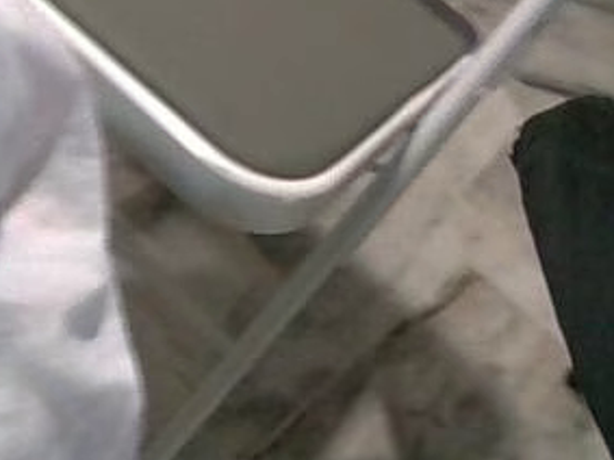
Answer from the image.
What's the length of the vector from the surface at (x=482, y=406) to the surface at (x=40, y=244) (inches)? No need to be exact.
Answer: 37 inches
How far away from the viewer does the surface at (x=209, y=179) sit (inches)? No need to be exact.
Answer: 22 inches
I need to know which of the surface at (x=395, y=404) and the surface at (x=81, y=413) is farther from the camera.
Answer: The surface at (x=395, y=404)
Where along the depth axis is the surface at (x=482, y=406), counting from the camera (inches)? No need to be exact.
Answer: 42 inches
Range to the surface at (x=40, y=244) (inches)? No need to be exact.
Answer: 7 inches
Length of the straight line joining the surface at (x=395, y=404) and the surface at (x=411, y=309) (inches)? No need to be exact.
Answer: 5 inches
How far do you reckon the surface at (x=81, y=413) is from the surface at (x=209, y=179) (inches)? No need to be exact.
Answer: 14 inches
